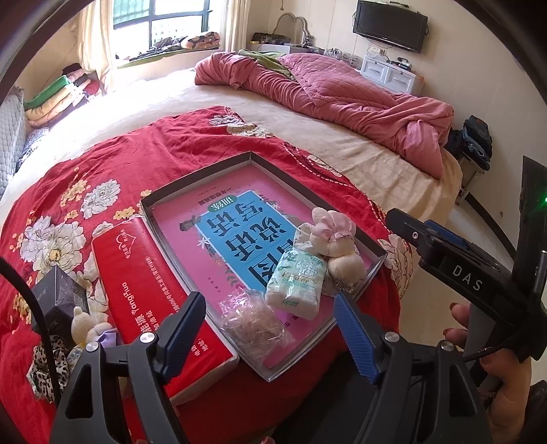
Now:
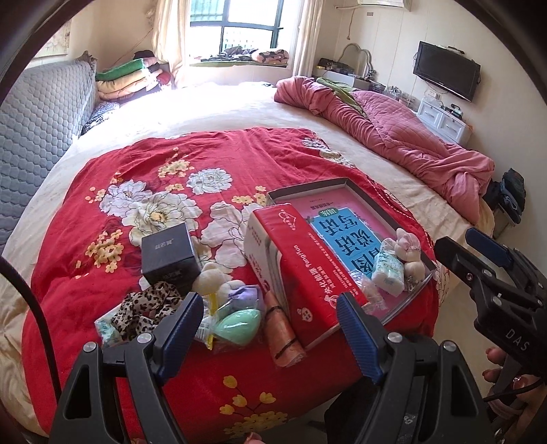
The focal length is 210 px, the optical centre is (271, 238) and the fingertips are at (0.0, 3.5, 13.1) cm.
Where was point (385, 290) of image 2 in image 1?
[291, 313]
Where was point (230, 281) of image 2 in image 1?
[96, 326]
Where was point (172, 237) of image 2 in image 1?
[46, 286]
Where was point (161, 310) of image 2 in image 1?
[49, 364]
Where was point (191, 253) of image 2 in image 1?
[54, 302]
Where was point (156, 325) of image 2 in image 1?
[48, 380]
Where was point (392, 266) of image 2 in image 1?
[298, 274]
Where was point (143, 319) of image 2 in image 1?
[38, 375]
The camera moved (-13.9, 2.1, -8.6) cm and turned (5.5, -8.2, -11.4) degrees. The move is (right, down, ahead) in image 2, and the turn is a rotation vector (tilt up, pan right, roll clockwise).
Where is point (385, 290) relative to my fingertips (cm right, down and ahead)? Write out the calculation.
Match in image 1: (291, 313)
Lens distortion: too large to triangulate
Depth by eye ≈ 27.0 cm
Right of the camera ≈ 16.7 cm
Down from the camera ≈ 7.5 cm
Offset = (right, down, depth) - fingertips = (16.7, 7.5, 27.0) - (0.0, 3.5, 13.1) = (16.7, 4.0, 13.9) cm
Would the fingertips close on that exact spot? no
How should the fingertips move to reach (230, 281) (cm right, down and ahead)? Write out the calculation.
Match in image 1: (96, 326)
Lens distortion: too large to triangulate
Depth by eye ≈ 26.5 cm
Right of the camera ≈ -5.3 cm
Down from the camera ≈ 5.6 cm
Offset = (right, down, depth) - fingertips = (-5.3, 5.6, 26.5) - (0.0, 3.5, 13.1) = (-5.3, 2.1, 13.4) cm
Would the fingertips close on that exact spot? no
